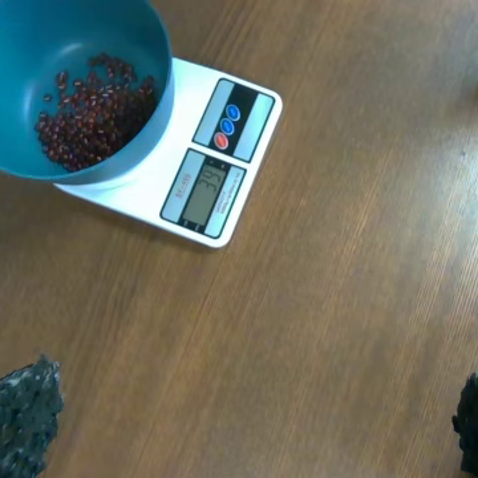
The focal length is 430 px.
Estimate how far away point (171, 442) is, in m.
0.350
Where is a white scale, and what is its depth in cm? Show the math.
Position in the image: (183, 190)
Endpoints: (141, 219), (201, 67)
Apparent span = √((201 - 141)² + (219 - 67)²) = 163 px
Real span ≈ 15.1 cm
Depth = focal length · real span / apparent span = 430 · 15.1 / 163 = 39.8 cm
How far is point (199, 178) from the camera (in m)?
0.377
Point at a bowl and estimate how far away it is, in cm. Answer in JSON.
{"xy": [33, 39], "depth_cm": 36.1}
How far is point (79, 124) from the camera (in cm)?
37.1
